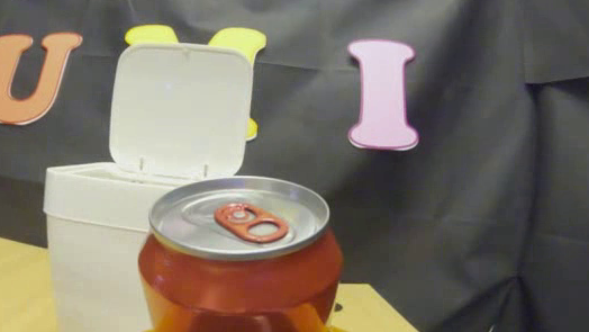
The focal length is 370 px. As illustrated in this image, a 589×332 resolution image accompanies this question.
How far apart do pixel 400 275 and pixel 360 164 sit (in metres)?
0.33

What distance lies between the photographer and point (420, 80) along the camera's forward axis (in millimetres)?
808

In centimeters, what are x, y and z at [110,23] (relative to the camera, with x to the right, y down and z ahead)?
(-47.0, -43.5, 78.8)

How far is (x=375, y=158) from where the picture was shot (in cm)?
81.1

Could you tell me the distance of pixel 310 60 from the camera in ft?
2.71

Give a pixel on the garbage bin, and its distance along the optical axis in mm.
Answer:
(92, 253), 281 mm

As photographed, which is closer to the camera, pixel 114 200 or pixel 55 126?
pixel 114 200

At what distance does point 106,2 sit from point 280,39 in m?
0.50

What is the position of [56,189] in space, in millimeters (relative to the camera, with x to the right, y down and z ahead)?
(-213, 23, 272)

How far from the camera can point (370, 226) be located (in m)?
0.83

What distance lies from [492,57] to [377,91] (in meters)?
0.36

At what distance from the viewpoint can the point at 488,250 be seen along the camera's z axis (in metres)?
0.81

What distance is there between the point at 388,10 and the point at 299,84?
338 mm

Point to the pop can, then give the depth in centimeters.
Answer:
(239,310), 8.3 centimeters

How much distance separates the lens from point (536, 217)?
2.518 feet

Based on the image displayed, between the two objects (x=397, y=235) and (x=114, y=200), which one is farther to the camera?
(x=397, y=235)

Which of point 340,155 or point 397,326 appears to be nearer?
point 397,326

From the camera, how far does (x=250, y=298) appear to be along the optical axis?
0.275 feet

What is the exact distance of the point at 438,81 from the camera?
816 millimetres
